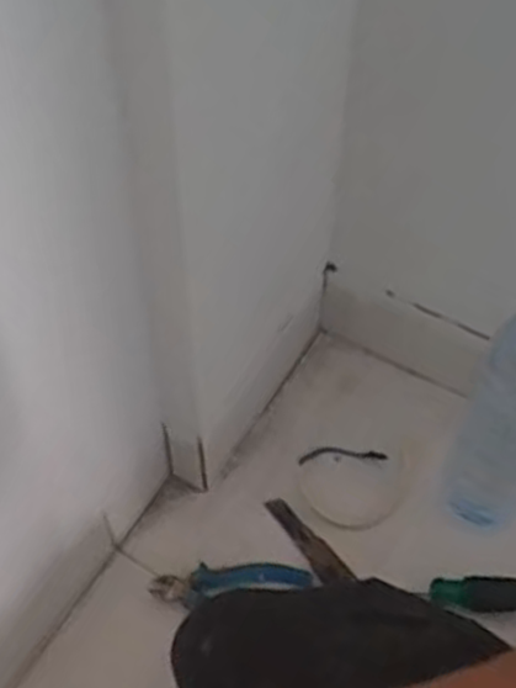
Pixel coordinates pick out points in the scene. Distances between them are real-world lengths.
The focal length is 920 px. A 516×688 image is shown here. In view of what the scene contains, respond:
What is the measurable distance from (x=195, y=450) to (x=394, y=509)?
21.8 cm

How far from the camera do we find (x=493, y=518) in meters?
0.928

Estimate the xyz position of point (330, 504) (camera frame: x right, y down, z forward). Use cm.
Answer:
(7.5, 16.8, 95.2)

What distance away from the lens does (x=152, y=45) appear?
0.540 m

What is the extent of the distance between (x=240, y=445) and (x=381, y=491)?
0.155 m

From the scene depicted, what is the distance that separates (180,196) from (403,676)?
0.378 meters

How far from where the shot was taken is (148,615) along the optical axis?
34.12 inches

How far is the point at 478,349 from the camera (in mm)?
989

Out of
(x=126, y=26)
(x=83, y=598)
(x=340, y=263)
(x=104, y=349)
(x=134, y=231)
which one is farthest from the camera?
(x=340, y=263)

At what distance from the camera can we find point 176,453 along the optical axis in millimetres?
933

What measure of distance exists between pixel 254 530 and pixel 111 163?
45.3 centimetres

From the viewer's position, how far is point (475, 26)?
589 millimetres

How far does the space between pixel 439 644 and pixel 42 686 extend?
38.8 centimetres

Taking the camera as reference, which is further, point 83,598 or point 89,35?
point 83,598

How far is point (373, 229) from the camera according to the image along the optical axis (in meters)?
0.926

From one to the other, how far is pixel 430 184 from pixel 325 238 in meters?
0.178

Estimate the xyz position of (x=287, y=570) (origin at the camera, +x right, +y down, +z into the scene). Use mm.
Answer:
(29, 224, 898)

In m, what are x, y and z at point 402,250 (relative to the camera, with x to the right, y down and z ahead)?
(0.141, -0.090, 0.931)

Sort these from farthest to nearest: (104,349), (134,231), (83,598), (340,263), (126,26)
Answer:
1. (340,263)
2. (83,598)
3. (104,349)
4. (134,231)
5. (126,26)

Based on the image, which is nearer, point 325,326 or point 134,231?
point 134,231

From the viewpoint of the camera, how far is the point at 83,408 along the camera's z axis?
2.611ft

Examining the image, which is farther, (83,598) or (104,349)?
(83,598)

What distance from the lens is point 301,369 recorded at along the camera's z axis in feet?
3.455
